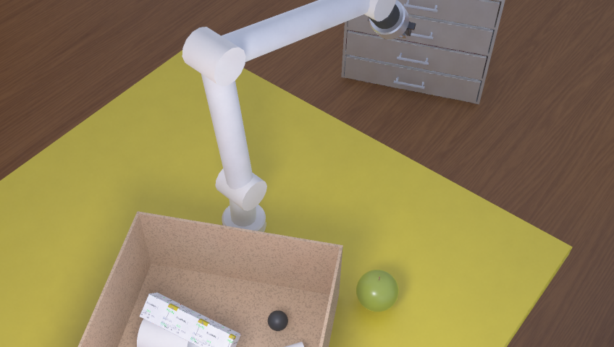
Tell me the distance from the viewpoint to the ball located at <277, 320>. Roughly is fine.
About 1.5 meters.

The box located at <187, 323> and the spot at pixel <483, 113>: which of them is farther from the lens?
The spot at pixel <483, 113>.

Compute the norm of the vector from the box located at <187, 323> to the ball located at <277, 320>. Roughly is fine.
About 0.2 meters.

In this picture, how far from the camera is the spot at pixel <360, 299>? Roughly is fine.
About 1.5 meters.

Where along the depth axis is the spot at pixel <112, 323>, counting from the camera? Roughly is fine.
About 1.4 meters.

